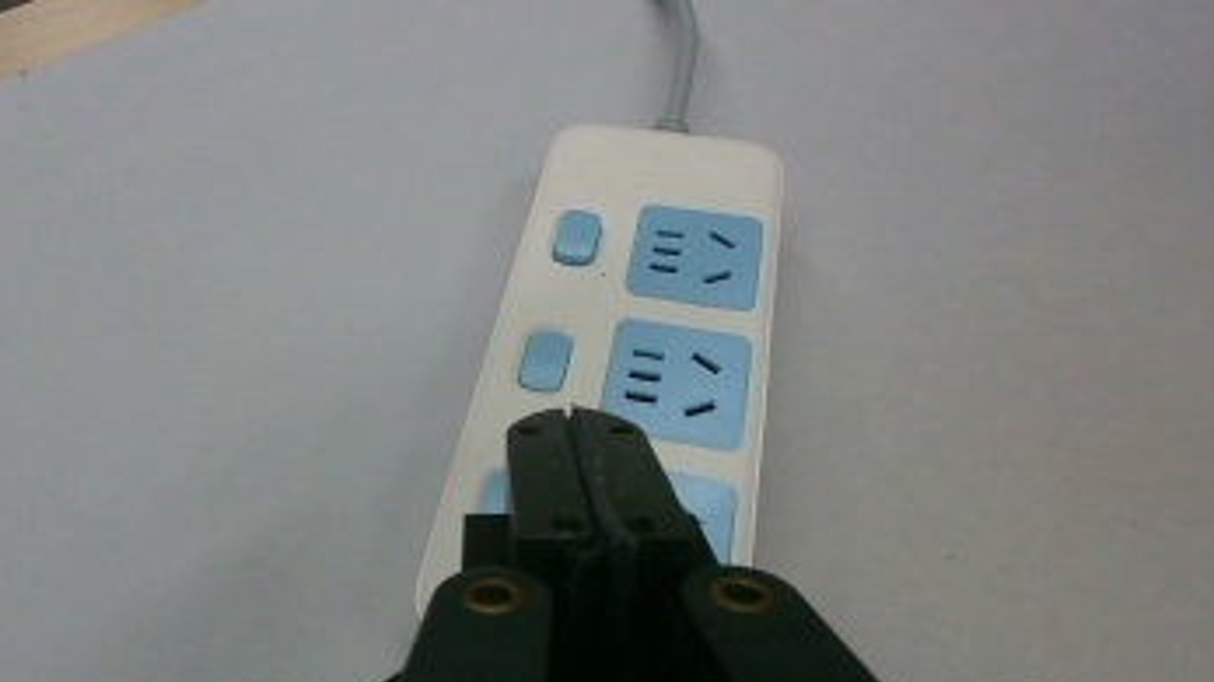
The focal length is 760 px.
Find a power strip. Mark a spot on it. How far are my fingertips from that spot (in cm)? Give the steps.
Where the fingertips would meet: pixel (572, 470), depth ≈ 11.4 cm
Power strip: pixel (634, 320), depth ≈ 20.1 cm
Ahead = object depth - fingertip depth = 20.1 - 11.4 = 8.7 cm
Right of the fingertips ≈ 2.4 cm
Down from the fingertips ≈ -3.4 cm
Straight-line distance = √(ahead² + right² + down²) = √(8.7² + 2.4² + (-3.4)²) = 9.6 cm
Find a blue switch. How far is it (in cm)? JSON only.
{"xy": [575, 239], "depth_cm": 21.4}
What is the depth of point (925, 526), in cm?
19.8
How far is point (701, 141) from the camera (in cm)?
23.7
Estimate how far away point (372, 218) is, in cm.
26.7
